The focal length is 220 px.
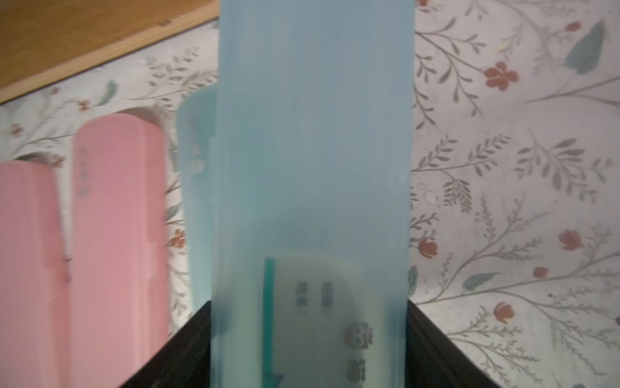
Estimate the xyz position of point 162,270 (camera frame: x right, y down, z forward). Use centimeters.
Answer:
(-11.8, 6.0, 17.8)

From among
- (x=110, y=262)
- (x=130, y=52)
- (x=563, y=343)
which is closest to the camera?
(x=563, y=343)

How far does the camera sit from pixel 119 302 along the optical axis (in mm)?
168

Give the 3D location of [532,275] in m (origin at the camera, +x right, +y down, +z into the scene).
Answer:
(0.144, 0.050, 0.138)

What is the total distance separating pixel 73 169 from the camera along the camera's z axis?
18.4cm

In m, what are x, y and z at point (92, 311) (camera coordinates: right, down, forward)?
(-0.172, 0.090, 0.174)

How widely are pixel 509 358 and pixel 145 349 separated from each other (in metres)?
0.252

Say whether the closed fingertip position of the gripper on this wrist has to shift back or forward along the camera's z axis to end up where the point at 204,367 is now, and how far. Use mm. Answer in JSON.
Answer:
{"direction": "back", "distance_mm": 25}

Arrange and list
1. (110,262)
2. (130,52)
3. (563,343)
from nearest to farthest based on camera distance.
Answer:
(563,343), (110,262), (130,52)

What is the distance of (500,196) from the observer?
14.3 cm

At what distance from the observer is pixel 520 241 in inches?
5.52

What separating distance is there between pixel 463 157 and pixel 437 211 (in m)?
0.038

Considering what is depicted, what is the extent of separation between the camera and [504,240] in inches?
5.58

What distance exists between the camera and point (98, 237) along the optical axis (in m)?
0.175

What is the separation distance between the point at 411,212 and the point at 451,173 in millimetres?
37

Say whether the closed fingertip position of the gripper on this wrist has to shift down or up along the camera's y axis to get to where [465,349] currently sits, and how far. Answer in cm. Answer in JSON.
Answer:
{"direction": "down", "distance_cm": 4.6}

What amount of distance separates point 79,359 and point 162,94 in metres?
0.213

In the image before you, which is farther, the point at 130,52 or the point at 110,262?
the point at 130,52

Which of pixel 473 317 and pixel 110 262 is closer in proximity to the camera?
pixel 473 317

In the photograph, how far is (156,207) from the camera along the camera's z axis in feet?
0.585

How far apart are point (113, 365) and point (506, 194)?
30.5cm

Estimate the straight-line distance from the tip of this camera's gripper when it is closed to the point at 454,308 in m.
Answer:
0.112

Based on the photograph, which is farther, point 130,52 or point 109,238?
point 130,52

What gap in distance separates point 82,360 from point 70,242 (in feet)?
0.315

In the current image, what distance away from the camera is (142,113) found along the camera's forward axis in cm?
19.4

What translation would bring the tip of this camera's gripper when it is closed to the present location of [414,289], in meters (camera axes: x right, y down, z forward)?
(0.073, 0.012, 0.054)

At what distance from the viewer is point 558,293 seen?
0.444ft
